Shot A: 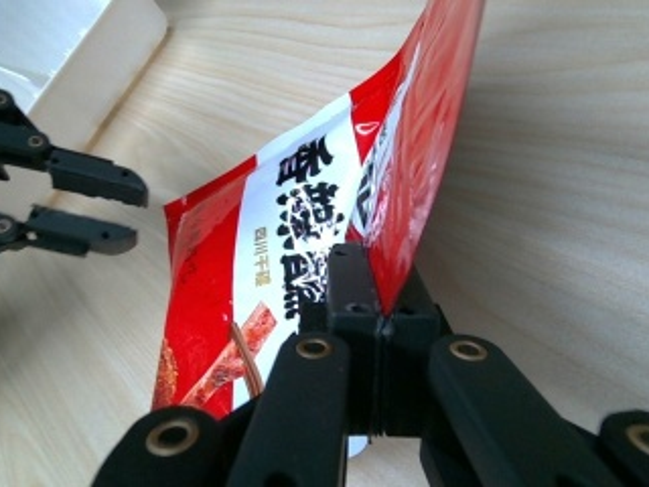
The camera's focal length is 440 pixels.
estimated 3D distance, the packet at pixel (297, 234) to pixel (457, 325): 7 cm
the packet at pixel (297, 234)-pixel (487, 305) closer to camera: pixel (487, 305)
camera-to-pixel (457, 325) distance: 15 cm
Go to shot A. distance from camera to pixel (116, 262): 27 cm
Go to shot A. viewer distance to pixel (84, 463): 21 cm
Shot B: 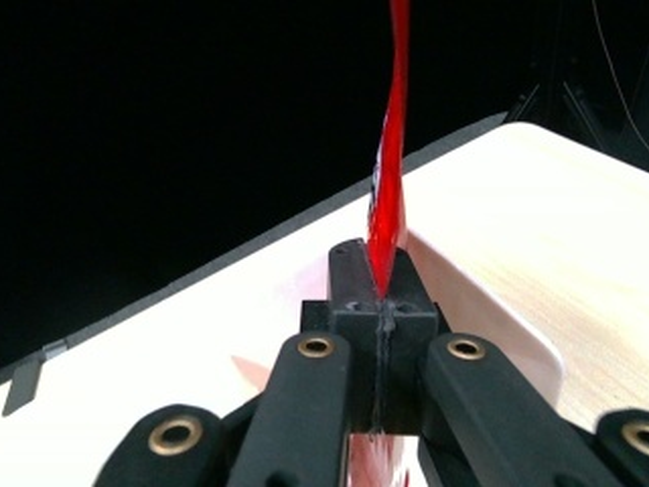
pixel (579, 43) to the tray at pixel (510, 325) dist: 117 cm
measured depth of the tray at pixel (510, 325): 19 cm
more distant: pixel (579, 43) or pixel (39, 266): pixel (579, 43)
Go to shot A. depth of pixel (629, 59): 16 cm
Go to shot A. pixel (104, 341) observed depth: 24 cm
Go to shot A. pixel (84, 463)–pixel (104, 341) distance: 6 cm
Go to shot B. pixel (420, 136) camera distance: 120 cm
